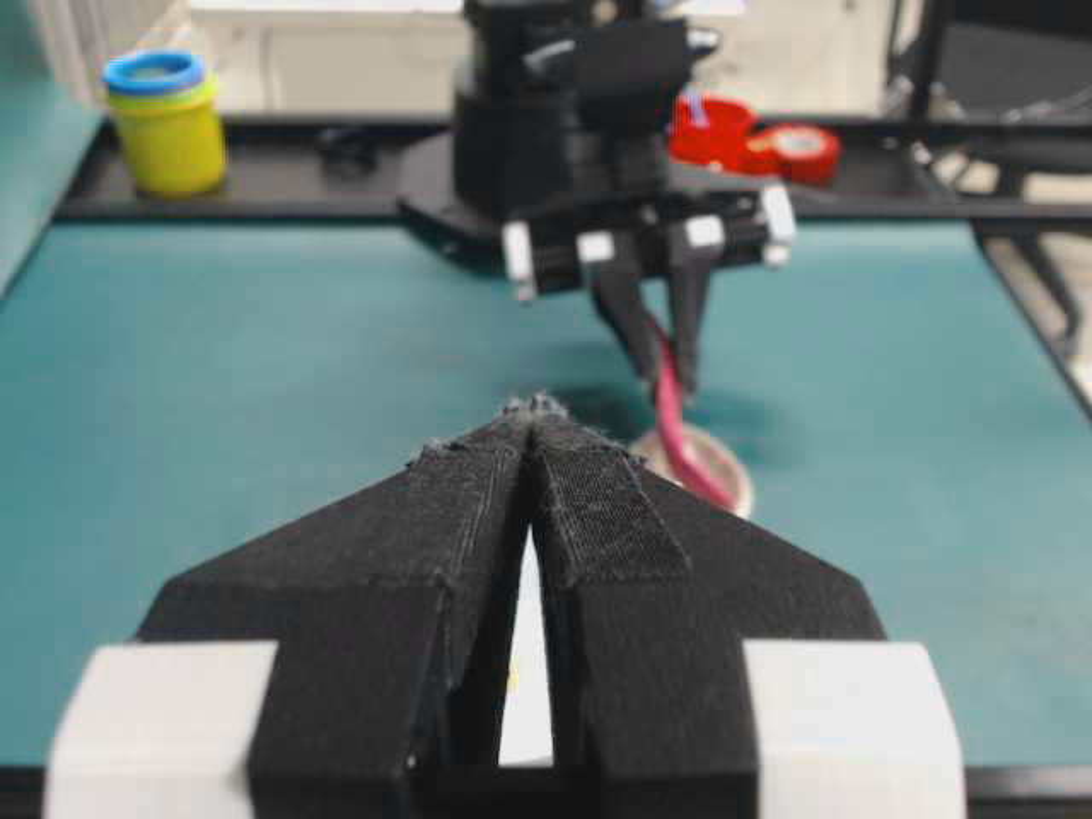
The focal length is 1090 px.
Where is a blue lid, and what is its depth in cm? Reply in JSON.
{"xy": [125, 82], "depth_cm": 73.3}
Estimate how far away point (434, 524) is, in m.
0.076
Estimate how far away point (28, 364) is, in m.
0.600
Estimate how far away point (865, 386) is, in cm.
59.5
